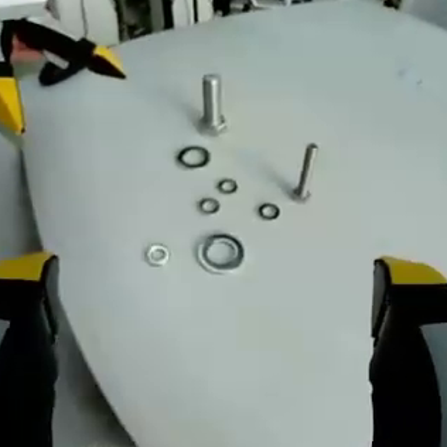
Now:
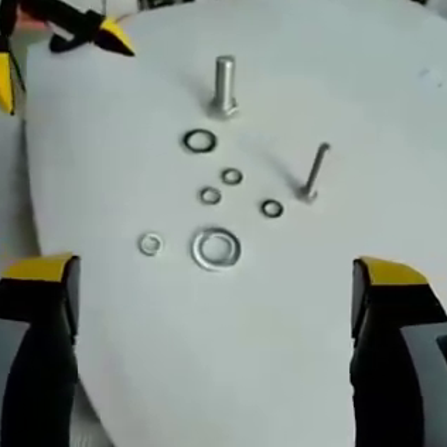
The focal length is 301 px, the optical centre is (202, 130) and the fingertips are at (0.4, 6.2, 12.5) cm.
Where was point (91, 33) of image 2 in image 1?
[84, 59]
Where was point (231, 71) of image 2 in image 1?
[217, 88]
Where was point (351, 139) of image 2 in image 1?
[338, 140]
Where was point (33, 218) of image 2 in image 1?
[40, 242]
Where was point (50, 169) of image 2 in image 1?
[52, 192]
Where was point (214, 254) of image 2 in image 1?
[218, 258]
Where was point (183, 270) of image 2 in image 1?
[189, 276]
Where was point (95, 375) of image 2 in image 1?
[113, 384]
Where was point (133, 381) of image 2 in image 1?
[151, 385]
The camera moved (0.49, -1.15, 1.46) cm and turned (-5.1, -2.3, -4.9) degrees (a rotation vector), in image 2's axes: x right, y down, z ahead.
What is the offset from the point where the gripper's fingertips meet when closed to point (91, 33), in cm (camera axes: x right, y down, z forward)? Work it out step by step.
Same point in image 1: (84, 59)
Lens distortion: too large to triangulate
Depth ≈ 26.4 cm
Right of the camera ≈ -10.7 cm
Down from the camera ≈ -9.4 cm
From the fingertips = (right, down, depth) - fingertips = (-10.7, -9.4, 26.4) - (0.4, 6.2, 12.5) = (-11.1, -15.6, 13.9) cm
Between the fingers? no
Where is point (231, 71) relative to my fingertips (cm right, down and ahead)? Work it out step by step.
Same point in image 1: (217, 88)
Lens distortion: small
Corrected for the turn = (217, 88) rotated by (5.1, 2.3, 4.9) degrees = (234, 62)
Disparity in y = 62 - 71 = -9 px, too small to triangulate
Depth ≈ 28.7 cm
Right of the camera ≈ 2.8 cm
Down from the camera ≈ -5.8 cm
From the fingertips = (right, down, depth) - fingertips = (2.8, -5.8, 28.7) - (0.4, 6.2, 12.5) = (2.4, -12.0, 16.2) cm
Between the fingers? no
